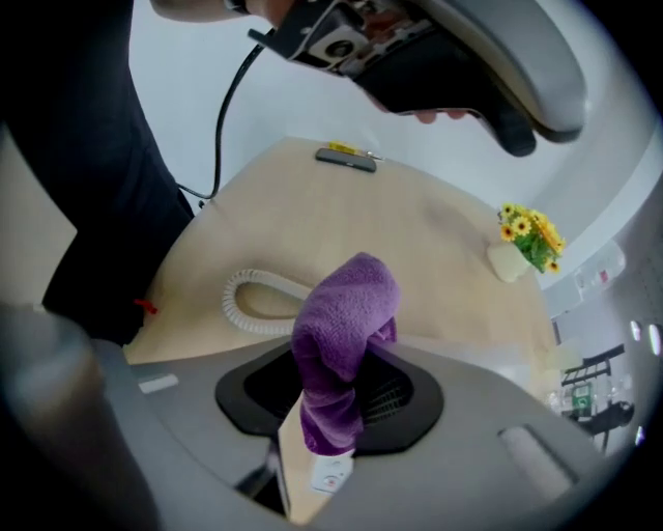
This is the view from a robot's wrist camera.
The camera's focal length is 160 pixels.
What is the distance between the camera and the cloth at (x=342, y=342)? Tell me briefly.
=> Maybe 79 millimeters.
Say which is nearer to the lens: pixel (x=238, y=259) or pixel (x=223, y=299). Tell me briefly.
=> Should be pixel (x=223, y=299).
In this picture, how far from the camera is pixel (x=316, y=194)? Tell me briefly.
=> Roughly 291 millimeters.
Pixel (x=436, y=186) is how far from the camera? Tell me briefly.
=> Estimated at 439 millimeters.
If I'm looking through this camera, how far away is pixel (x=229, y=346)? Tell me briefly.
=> 134 millimeters from the camera.
